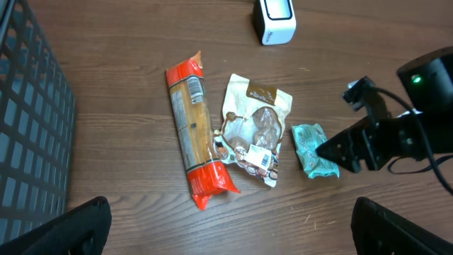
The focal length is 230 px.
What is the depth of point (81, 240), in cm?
8.0
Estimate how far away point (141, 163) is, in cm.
42.6
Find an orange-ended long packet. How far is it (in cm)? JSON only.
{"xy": [208, 176], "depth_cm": 38.9}
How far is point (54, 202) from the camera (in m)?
0.307
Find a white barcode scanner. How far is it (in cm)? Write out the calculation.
Pixel: (274, 17)
Edge pixels: (253, 22), (296, 22)
Size in the image = 296 − 253 = 43 px
Real size ≈ 11.0 cm
Distance = focal length × real size / size in the image = 230 × 11.0 / 43 = 58.8 cm
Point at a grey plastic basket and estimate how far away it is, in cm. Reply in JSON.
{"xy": [37, 95], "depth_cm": 26.7}
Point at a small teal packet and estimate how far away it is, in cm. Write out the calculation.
Pixel: (308, 135)
Edge pixels: (303, 125), (323, 176)
Size in the image = √((323 − 303)² + (176 − 125)²) = 55 px
Real size ≈ 11.3 cm
Distance = focal length × real size / size in the image = 230 × 11.3 / 55 = 47.3 cm
